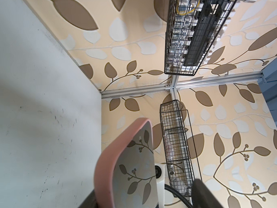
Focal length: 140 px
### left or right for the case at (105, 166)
left

